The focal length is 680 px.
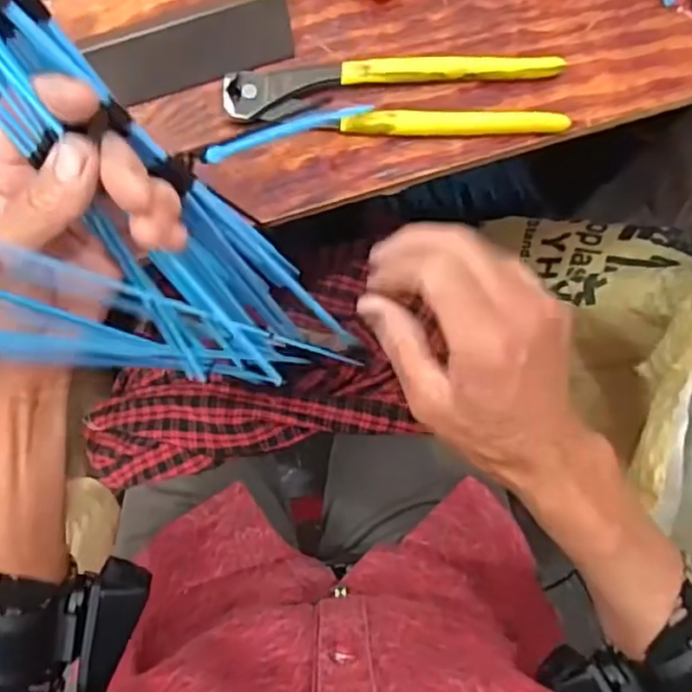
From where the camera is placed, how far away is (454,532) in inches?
22.05

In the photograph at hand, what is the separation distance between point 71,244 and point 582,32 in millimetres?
340

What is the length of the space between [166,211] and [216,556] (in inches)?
14.55

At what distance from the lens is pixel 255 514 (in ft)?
1.91

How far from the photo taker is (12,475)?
1.050ft

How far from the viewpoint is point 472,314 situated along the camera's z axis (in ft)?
1.05

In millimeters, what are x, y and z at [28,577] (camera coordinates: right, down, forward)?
(-160, 116, 333)

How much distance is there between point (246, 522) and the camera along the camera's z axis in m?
0.58

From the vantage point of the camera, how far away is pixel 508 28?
1.430ft

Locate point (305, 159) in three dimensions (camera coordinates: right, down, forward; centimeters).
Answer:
(-2.6, -11.5, 41.8)

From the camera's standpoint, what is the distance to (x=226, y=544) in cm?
56.3

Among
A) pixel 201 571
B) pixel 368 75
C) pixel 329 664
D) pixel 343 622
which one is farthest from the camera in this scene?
pixel 201 571

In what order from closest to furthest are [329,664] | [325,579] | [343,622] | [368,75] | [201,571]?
[329,664] < [343,622] < [368,75] < [325,579] < [201,571]

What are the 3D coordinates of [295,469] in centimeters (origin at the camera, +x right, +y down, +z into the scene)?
(-8.8, 20.6, 114.4)

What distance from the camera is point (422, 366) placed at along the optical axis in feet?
1.12

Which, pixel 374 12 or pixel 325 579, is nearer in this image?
pixel 374 12

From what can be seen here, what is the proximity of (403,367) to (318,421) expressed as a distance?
0.24 m

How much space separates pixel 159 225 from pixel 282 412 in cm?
31.6

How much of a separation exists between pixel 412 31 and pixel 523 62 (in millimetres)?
73

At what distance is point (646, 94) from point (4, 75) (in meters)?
0.37

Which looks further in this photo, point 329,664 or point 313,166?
point 313,166

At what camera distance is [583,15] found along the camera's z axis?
1.448 ft
